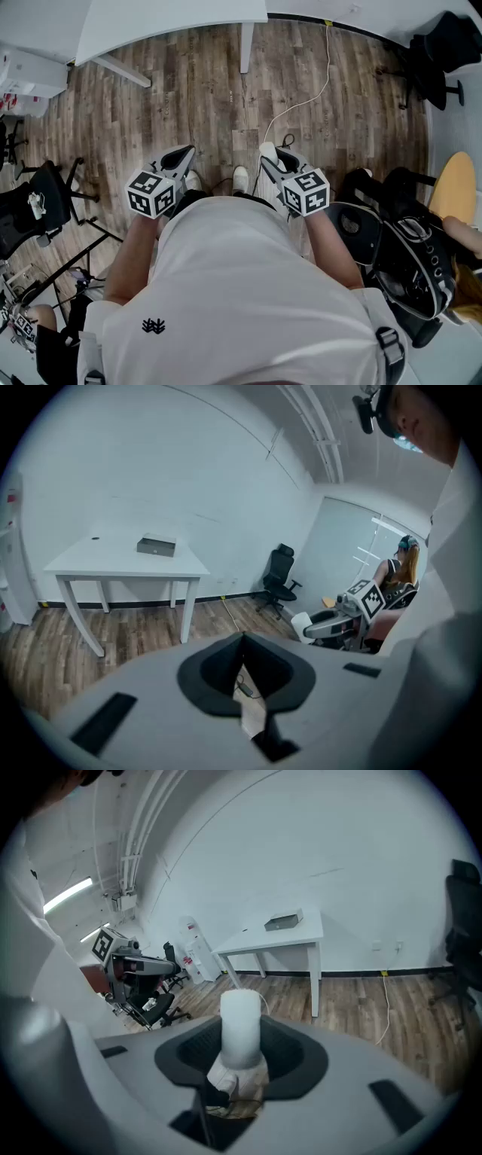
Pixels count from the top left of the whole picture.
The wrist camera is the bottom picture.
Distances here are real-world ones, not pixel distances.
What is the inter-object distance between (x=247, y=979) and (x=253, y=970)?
165 mm

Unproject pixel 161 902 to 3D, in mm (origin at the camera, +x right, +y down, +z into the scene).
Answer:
(-1828, -1396, 2127)

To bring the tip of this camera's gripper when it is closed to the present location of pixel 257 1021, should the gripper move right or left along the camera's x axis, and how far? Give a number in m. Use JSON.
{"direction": "right", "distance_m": 0.021}

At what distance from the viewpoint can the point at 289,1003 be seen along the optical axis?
1.10m

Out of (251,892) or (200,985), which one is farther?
(200,985)

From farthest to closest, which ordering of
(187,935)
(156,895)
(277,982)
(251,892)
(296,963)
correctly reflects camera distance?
(156,895), (187,935), (277,982), (296,963), (251,892)

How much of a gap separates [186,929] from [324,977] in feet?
7.01

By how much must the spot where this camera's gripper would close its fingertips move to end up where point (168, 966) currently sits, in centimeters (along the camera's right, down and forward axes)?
(-14.0, -4.4, 10.2)

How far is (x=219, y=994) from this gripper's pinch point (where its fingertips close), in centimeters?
169.9

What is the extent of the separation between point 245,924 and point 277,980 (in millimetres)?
846

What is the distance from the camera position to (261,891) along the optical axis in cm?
103.6

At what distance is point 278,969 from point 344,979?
2.629 ft

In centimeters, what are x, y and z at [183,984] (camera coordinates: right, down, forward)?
(-145.3, 54.4, 266.8)

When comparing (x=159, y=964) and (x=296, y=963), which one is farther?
(x=296, y=963)

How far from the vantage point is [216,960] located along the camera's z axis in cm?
212.7

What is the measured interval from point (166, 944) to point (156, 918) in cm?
96.9

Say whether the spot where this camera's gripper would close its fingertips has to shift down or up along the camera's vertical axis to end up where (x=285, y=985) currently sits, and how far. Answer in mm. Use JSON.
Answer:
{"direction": "down", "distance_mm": 232}

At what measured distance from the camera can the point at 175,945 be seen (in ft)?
9.52

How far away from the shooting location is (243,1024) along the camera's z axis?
0.09m

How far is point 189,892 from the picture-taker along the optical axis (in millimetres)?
1555

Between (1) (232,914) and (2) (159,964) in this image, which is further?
(1) (232,914)

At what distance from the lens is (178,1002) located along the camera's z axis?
2.02 metres

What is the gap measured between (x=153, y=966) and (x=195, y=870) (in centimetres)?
173.0

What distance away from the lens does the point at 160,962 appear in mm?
195

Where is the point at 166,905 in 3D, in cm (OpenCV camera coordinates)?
(-162.3, -126.1, 207.9)

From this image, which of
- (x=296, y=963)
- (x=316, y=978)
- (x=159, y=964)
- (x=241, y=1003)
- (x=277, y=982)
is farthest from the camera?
(x=277, y=982)

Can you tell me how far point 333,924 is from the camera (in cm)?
83.0
